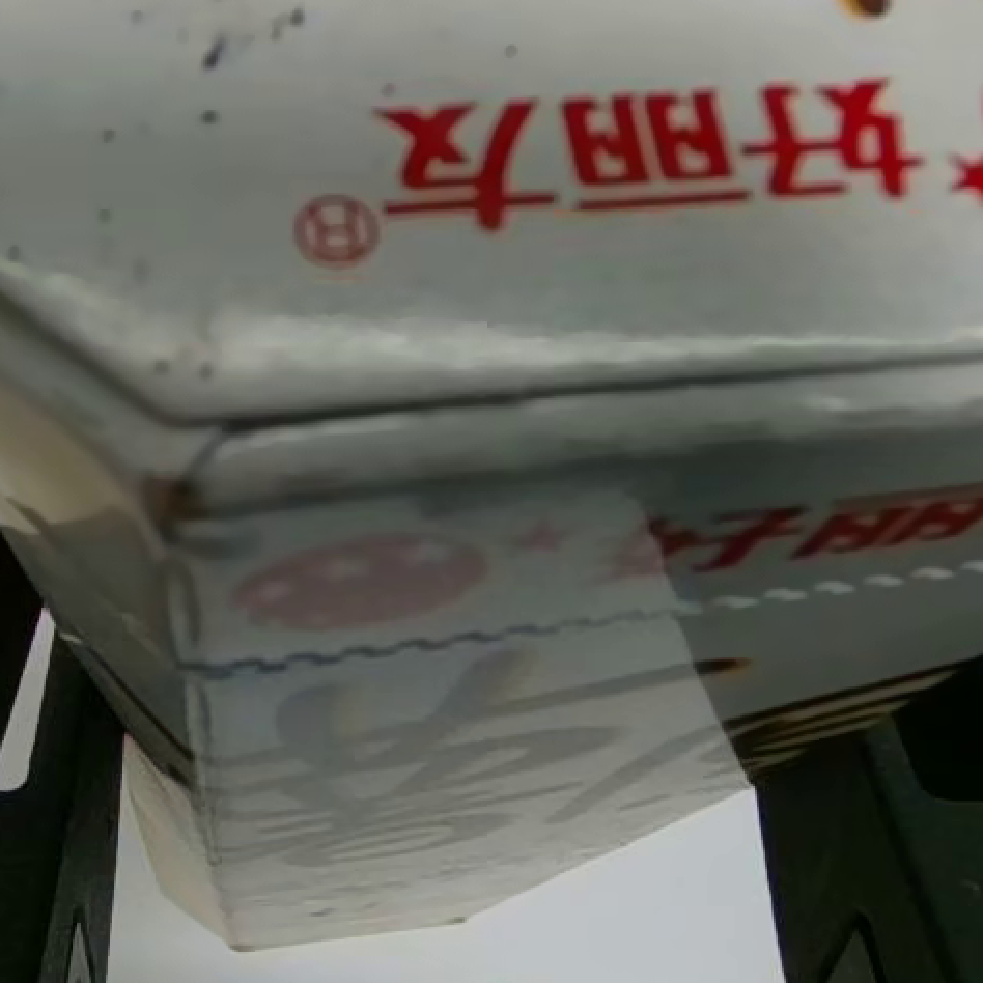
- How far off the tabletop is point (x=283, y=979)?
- 0.0 inches.
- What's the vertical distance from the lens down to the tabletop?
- 15.0 inches.
